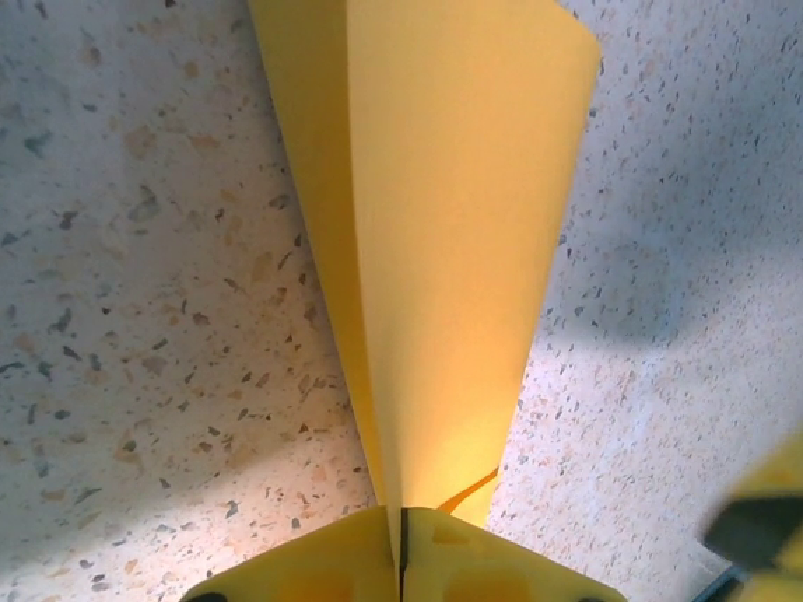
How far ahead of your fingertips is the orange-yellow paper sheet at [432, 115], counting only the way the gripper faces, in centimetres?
approx. 4.1 cm

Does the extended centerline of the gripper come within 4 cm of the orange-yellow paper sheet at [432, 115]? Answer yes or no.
no

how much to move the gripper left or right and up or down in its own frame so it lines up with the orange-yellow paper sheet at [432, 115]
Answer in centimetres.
right: 0.5 cm, up: 6.3 cm

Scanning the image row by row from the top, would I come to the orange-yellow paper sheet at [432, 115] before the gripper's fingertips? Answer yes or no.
yes

